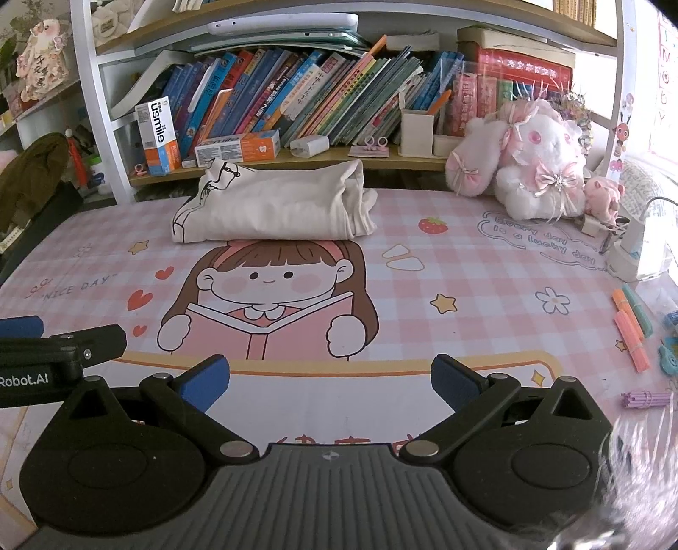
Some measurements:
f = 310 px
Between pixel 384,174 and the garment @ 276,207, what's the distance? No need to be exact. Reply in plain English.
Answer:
roughly 246 millimetres
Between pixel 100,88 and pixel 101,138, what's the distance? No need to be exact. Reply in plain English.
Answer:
roughly 102 millimetres
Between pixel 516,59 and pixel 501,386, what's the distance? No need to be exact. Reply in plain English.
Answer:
roughly 557 millimetres
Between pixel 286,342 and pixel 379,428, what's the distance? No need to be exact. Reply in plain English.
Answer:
roughly 105 millimetres
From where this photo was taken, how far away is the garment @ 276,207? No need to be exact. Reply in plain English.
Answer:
It's roughly 351 millimetres from the lens.
